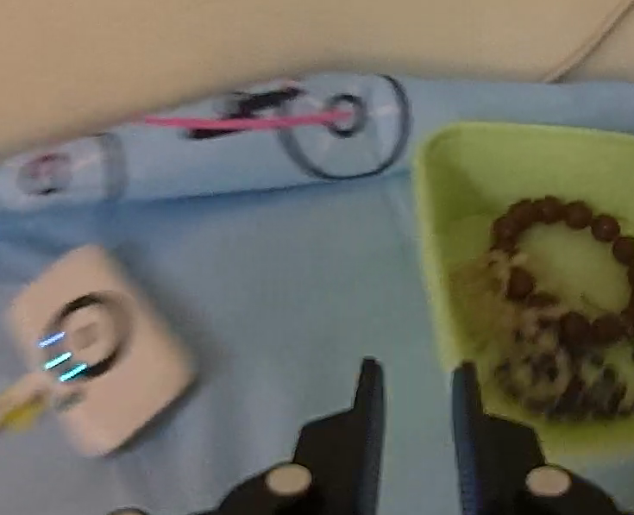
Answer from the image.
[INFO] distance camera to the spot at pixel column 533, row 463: 3.2 inches
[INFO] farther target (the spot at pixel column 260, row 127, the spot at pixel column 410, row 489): the spot at pixel column 260, row 127
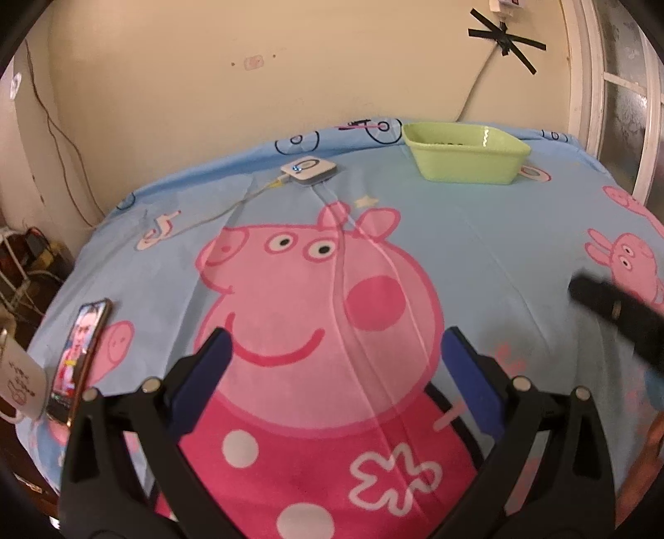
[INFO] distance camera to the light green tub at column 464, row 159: 10.1 inches
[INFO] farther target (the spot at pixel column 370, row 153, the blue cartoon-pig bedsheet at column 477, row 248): the spot at pixel column 370, row 153
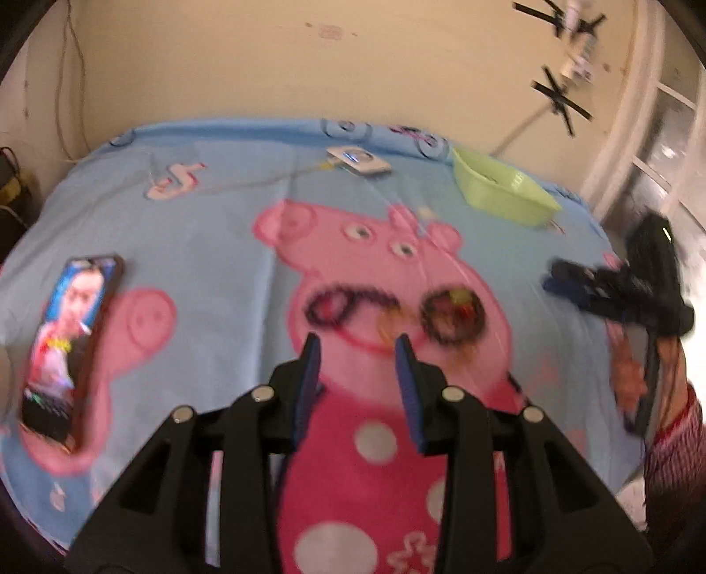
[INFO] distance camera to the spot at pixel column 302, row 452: 4.7 inches
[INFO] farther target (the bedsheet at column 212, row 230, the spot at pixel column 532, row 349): the bedsheet at column 212, row 230
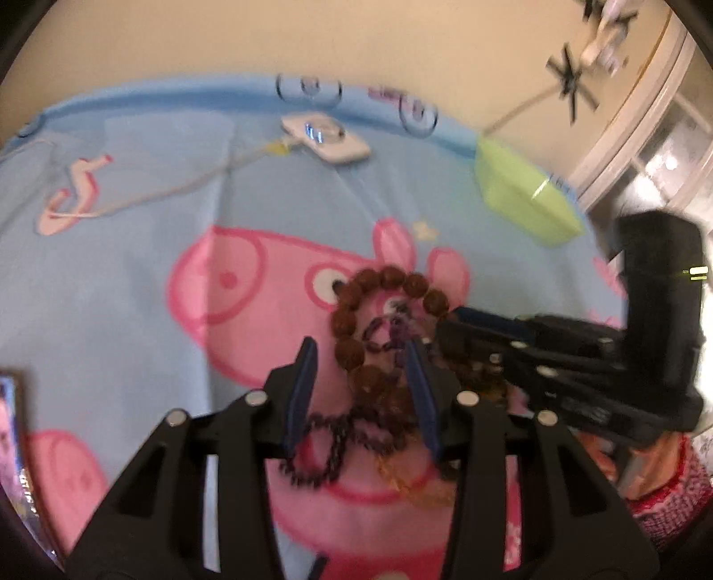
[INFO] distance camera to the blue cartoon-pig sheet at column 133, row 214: 5.6 inches
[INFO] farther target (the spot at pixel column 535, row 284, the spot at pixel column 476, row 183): the spot at pixel column 476, row 183
